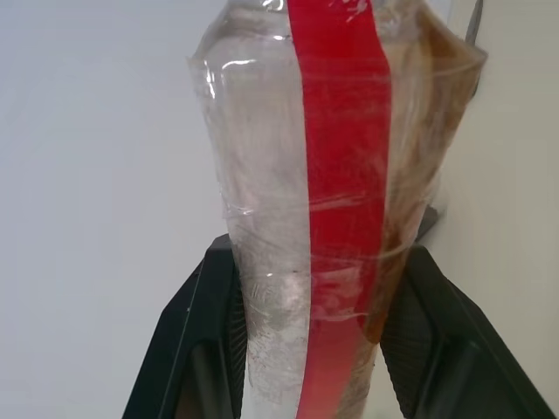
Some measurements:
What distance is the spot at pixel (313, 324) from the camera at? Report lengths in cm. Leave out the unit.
7
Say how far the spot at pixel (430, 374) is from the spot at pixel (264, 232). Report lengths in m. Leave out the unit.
0.04
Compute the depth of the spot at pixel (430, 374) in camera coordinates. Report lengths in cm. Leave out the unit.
6
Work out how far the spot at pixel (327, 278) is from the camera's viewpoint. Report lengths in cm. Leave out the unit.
6
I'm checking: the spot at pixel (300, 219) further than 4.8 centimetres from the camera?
Yep.
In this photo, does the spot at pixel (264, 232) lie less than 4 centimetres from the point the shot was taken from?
Nope.
